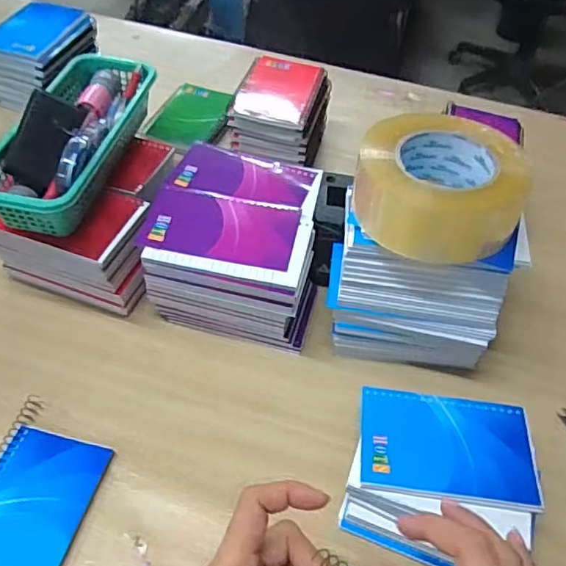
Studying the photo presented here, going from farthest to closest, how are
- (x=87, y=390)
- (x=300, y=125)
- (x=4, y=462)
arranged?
(x=300, y=125) → (x=87, y=390) → (x=4, y=462)

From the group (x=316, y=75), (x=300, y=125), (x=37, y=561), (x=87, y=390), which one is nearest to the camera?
(x=37, y=561)

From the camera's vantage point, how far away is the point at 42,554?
38.5cm

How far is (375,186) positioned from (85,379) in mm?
302

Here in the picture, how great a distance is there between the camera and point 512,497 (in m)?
0.396

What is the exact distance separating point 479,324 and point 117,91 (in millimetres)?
424

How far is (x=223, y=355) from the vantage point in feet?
1.684

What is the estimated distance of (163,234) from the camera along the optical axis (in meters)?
0.473

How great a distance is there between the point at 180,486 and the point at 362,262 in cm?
22.7

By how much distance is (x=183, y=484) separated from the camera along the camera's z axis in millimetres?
430

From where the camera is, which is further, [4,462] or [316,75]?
[316,75]

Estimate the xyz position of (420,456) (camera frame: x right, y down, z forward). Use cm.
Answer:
(10.3, 13.0, 41.3)

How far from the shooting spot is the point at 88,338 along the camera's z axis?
0.523 meters

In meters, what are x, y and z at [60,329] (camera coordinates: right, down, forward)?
(-0.213, 0.045, 0.529)

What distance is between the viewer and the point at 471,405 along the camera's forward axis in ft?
1.462

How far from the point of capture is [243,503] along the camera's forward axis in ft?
0.986

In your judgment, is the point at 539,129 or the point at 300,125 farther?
the point at 539,129

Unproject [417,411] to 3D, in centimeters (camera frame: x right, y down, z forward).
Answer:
(10.7, 10.2, 43.8)

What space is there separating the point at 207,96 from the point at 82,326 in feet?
1.323

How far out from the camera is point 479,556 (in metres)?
0.268

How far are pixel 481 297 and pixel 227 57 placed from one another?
0.679 metres

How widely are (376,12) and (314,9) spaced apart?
10.44 inches
